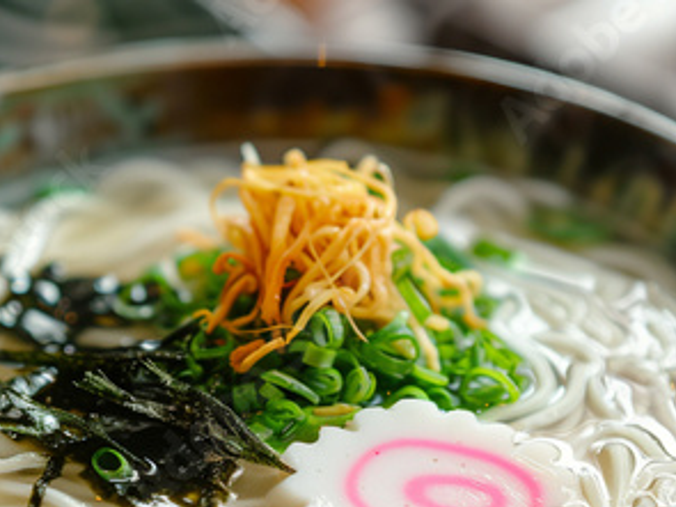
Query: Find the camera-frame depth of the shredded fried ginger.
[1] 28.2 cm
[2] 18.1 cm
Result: 1
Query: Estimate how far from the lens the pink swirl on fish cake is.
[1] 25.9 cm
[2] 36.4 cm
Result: 1
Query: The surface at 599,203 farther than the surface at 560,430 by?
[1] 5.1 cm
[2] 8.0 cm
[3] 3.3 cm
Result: 1
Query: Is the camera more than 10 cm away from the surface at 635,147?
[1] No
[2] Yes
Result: 2
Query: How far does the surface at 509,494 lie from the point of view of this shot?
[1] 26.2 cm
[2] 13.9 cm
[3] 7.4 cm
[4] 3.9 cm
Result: 1
